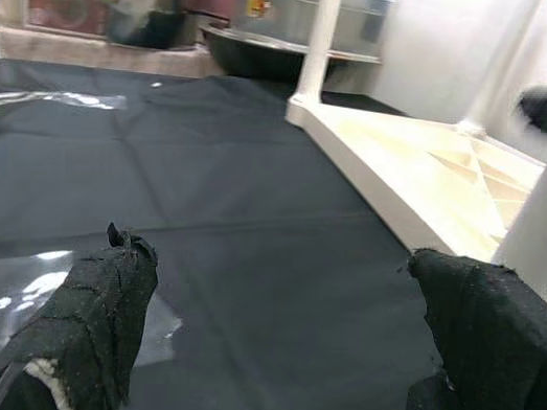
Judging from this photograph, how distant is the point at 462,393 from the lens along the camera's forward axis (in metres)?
0.083

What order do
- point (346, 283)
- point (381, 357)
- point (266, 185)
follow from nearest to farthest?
point (381, 357) < point (346, 283) < point (266, 185)

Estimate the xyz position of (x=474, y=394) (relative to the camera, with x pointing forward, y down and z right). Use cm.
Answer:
(7.9, 3.5, 3.7)

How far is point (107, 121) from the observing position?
0.479 metres

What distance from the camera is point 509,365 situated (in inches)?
2.78

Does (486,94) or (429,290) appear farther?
(486,94)

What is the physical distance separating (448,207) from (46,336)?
1.348ft

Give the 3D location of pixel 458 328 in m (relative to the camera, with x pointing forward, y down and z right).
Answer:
(0.086, 0.025, 0.037)

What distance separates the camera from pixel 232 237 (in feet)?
1.052

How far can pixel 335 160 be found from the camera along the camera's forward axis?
52.2cm

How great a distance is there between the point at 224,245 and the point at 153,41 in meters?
0.831

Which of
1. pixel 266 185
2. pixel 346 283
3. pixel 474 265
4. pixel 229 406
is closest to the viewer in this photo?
pixel 474 265

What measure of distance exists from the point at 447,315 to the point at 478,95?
756mm

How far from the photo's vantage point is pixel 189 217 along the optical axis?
1.094 ft

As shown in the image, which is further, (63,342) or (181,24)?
(181,24)

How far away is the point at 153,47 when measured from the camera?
0.991 m

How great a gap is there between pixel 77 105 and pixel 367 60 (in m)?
0.611

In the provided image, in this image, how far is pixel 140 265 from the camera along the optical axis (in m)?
0.093

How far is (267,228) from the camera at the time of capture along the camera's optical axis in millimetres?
346

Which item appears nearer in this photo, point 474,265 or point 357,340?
point 474,265

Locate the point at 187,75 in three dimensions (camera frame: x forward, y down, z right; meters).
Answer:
(1.046, -0.320, -0.213)

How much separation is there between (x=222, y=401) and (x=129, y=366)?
0.121m

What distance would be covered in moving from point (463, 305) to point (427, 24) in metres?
0.892
